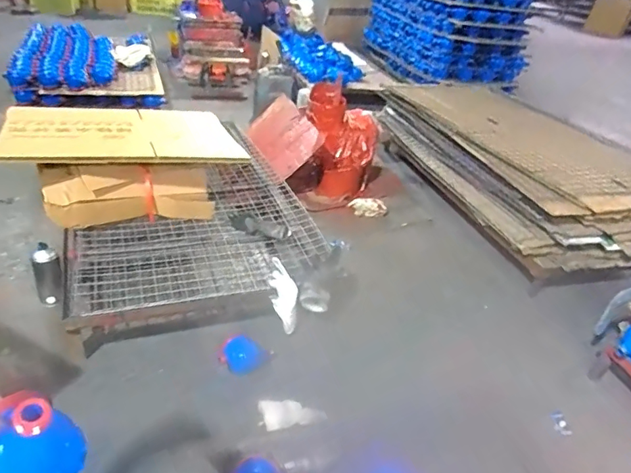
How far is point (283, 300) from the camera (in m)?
1.326
